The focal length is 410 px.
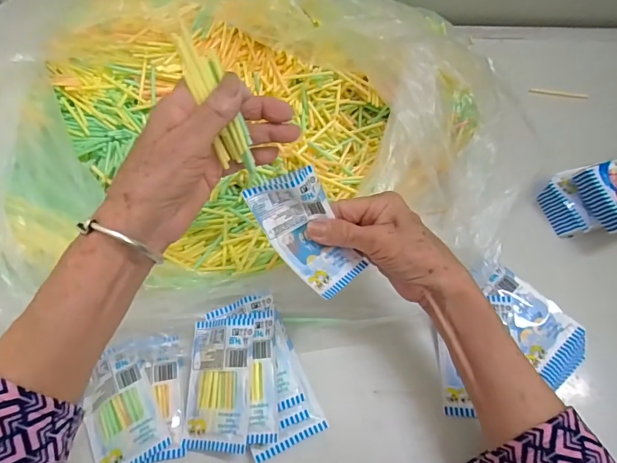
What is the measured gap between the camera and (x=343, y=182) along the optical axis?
1.441 ft

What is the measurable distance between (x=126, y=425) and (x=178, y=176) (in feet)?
0.78

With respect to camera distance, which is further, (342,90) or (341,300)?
(342,90)

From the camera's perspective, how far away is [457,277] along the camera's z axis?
300 millimetres

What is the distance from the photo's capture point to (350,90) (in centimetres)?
46.8

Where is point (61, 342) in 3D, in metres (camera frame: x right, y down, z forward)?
(-0.145, 0.065, 0.240)

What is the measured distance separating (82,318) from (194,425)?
6.23 inches

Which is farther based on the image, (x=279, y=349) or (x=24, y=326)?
(x=279, y=349)

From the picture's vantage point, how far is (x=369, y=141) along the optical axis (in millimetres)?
466

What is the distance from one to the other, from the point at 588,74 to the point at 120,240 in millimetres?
688

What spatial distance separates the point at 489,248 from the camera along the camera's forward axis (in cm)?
37.6

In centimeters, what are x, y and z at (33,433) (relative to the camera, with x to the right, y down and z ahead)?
(-15.6, 11.5, 23.2)

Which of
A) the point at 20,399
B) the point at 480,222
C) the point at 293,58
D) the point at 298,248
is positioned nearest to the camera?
the point at 20,399

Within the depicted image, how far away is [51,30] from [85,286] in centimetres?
35.7

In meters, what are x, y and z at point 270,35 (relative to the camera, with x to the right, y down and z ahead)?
(-0.042, -0.216, 0.450)

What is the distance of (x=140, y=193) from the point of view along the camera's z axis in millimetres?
235

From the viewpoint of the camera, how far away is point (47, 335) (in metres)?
0.24

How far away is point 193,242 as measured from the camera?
1.408 feet

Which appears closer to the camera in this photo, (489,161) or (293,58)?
(489,161)

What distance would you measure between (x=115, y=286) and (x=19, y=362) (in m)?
0.06

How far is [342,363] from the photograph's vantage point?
375 mm

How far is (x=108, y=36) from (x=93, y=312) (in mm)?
349

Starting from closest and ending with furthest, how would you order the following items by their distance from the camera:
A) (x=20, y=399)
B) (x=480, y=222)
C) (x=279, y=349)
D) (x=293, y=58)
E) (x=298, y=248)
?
(x=20, y=399) → (x=298, y=248) → (x=279, y=349) → (x=480, y=222) → (x=293, y=58)
